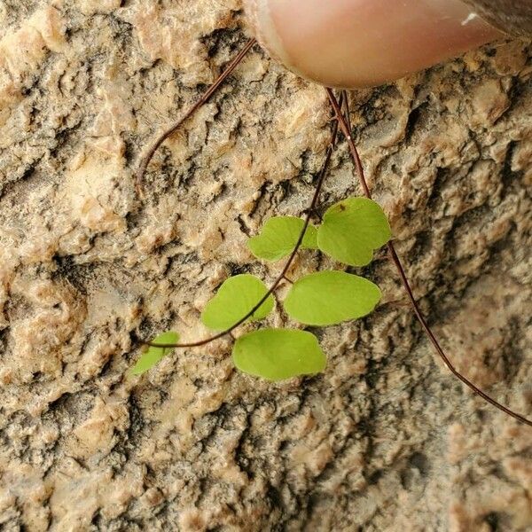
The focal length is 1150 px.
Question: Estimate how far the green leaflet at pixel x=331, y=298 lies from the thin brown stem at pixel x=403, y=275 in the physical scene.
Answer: 1.0 centimetres.

